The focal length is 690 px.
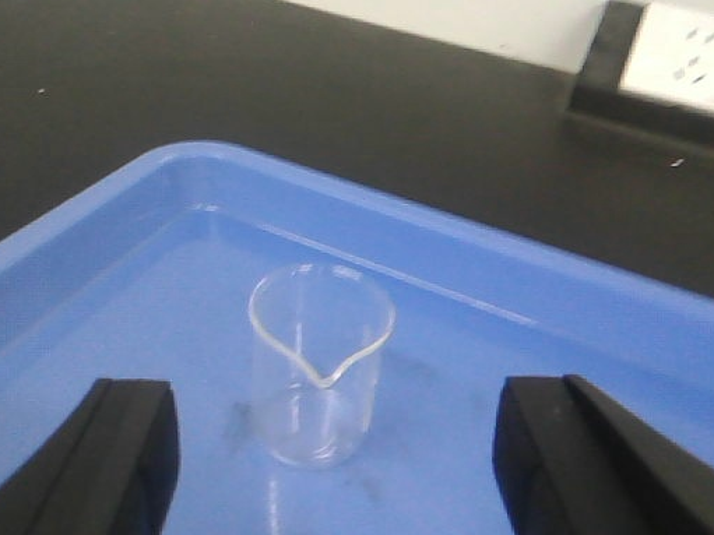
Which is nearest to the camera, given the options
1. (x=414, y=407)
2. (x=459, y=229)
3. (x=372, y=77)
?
(x=414, y=407)

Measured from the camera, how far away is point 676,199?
17.96 inches

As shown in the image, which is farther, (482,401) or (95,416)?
(482,401)

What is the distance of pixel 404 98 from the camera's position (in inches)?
20.97

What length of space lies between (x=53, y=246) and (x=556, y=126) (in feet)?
1.23

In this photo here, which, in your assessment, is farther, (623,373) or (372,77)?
(372,77)

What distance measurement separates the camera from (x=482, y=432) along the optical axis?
282 mm

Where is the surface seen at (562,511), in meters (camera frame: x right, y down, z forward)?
(0.025, 0.029, 0.085)

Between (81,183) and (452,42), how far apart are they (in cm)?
38.9

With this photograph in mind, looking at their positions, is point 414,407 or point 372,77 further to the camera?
point 372,77

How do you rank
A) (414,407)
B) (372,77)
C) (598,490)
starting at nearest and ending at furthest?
(598,490), (414,407), (372,77)

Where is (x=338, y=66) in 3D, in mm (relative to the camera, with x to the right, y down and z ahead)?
(-15, -167, 567)

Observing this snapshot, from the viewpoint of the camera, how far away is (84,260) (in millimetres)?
314

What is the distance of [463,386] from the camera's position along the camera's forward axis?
300 millimetres

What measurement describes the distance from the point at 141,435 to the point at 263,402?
162 mm

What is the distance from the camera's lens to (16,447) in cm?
25.0

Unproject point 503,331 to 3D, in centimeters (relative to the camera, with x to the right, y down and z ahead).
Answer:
(6.9, 3.0, 32.8)

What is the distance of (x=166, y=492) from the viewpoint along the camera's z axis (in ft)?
0.34

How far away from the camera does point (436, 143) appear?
479 millimetres

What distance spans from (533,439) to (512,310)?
24.4cm

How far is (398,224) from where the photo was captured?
34.1cm

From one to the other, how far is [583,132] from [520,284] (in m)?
0.24

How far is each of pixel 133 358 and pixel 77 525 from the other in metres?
0.23
